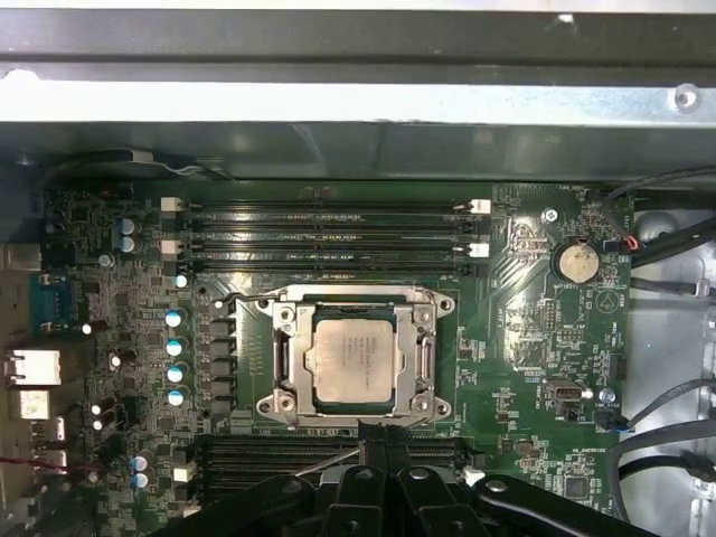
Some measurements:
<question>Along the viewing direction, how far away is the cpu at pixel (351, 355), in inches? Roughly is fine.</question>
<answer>9 inches</answer>
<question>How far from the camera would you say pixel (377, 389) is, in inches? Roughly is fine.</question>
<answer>9 inches</answer>
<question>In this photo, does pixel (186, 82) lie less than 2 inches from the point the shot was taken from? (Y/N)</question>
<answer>N</answer>
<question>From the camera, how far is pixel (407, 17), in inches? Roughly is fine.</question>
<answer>3 inches</answer>
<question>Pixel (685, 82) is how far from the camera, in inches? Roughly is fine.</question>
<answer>3 inches</answer>
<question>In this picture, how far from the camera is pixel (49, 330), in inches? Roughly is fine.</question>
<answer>9 inches</answer>
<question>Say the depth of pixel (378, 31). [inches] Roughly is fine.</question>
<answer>3 inches</answer>
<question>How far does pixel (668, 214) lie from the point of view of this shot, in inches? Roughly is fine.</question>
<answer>10 inches</answer>
